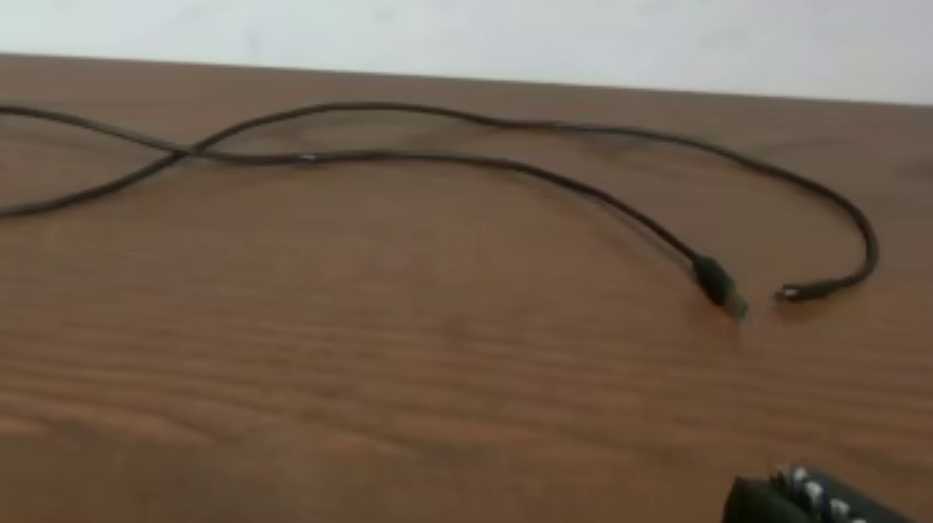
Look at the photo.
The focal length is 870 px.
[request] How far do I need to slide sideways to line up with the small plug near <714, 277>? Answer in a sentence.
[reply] For the fingers to line up with the small plug near <714, 277>, the hand should shift 174 mm right.
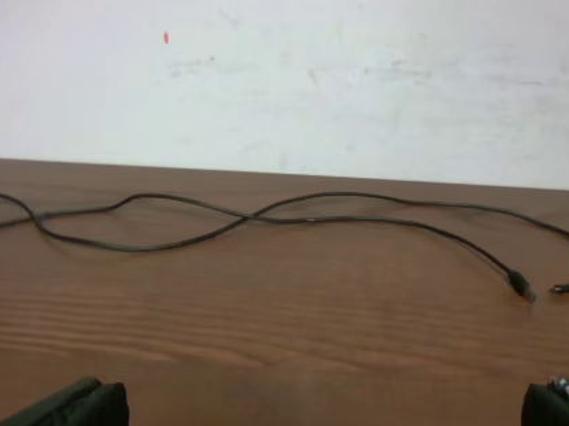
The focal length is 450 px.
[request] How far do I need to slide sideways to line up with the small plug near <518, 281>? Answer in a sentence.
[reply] For the fingers to line up with the small plug near <518, 281>, the hand should shift 174 mm right.
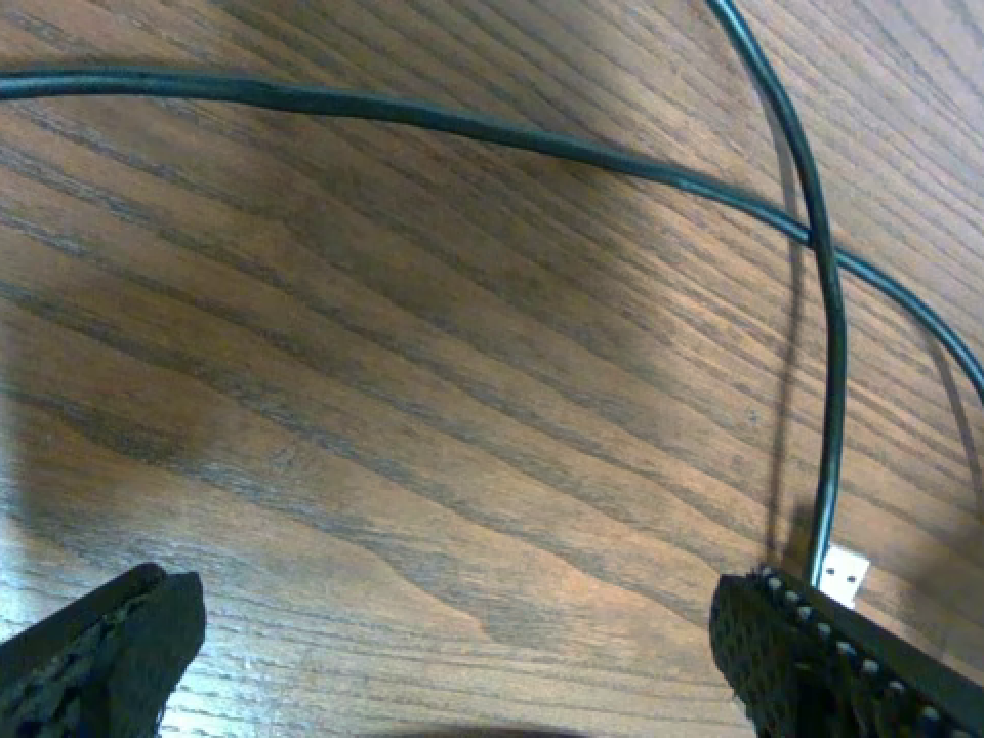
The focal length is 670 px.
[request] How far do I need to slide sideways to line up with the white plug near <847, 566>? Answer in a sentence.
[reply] For the fingers to line up with the white plug near <847, 566>, the hand should shift 118 mm right.
